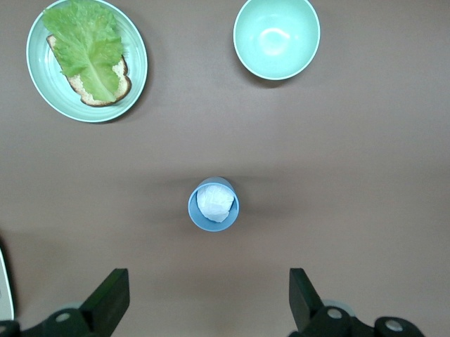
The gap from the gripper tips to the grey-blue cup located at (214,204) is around three hundred two millimetres.
